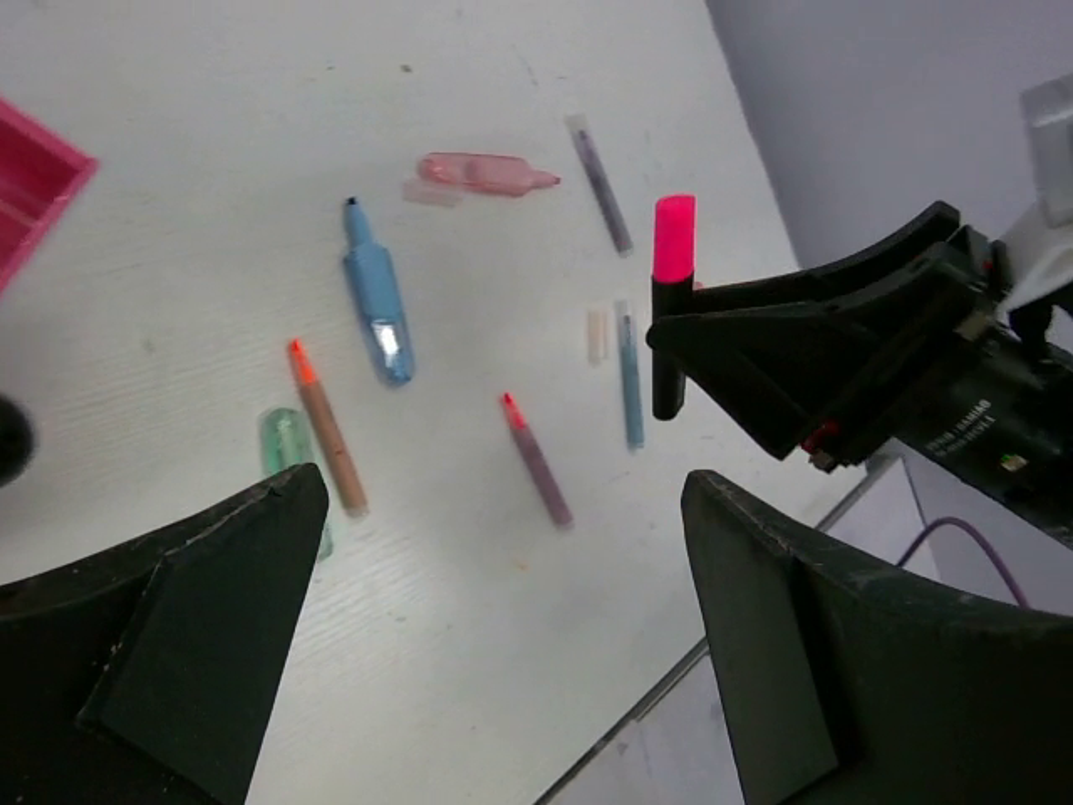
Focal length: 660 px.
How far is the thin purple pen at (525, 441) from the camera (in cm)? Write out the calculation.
Physical size: about 10.5 cm
Edge pixels: (503, 394), (566, 527)
Apparent size = sqrt((566 - 503)^2 + (527 - 394)^2) = 147 px
Depth = focal length * physical size / apparent size = 660 * 10.5 / 147 = 47.1 cm
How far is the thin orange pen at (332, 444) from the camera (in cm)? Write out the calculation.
Physical size: about 10.6 cm
Edge pixels: (291, 340), (359, 513)
Apparent size = sqrt((359 - 291)^2 + (513 - 340)^2) = 186 px
Depth = focal length * physical size / apparent size = 660 * 10.6 / 186 = 37.6 cm
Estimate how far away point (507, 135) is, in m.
0.486
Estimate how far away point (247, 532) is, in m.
0.112
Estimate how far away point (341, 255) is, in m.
0.397
